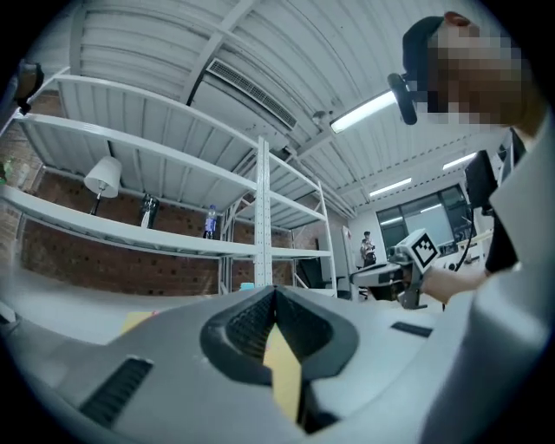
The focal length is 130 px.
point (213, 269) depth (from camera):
1.11 m.
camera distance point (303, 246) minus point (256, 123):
0.80 m.
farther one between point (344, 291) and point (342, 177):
Point (342, 177).
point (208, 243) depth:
0.55 m.
